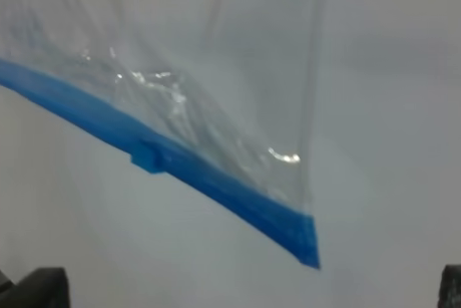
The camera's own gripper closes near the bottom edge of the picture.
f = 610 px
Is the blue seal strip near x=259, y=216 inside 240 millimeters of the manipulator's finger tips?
yes
